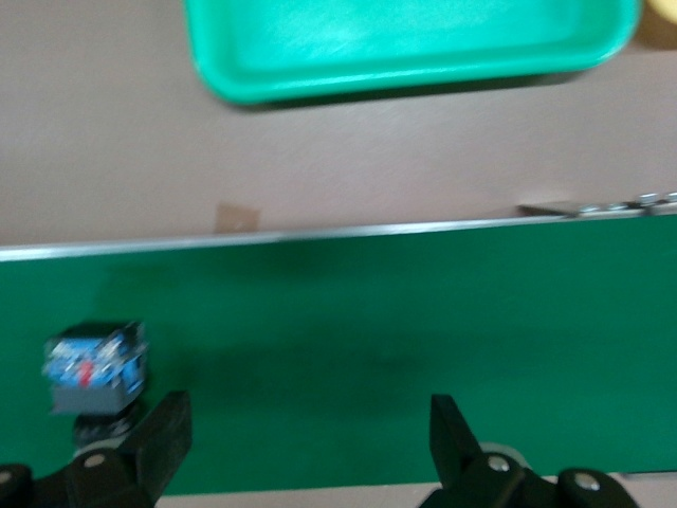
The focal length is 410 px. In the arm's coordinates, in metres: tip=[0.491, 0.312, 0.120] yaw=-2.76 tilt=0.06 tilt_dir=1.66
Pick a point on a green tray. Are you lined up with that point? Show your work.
Green tray: pixel (259, 50)
Going straight down, the gripper lands at: (321, 350)
Offset right in the image ≈ -0.040 m
Offset up in the image ≈ 0.170 m
Image right, in the arm's axes = (cos(yaw), sin(yaw)) = (cos(-2.76), sin(-2.76)) = (-0.928, -0.372)
Image up, in the arm's axes = (-sin(yaw), cos(yaw)) = (0.372, -0.928)
Move = offset right × image right + offset up × image up = -0.040 × (-0.928, -0.372) + 0.170 × (0.372, -0.928) = (0.100, -0.143) m
New position = tip + move = (0.491, 0.312) + (0.100, -0.143) = (0.591, 0.169) m
Distance to move = √(0.100² + (-0.143)²) = 0.174 m
Lined up (within 0.02 m)? 0.174 ≥ 0.02, so no
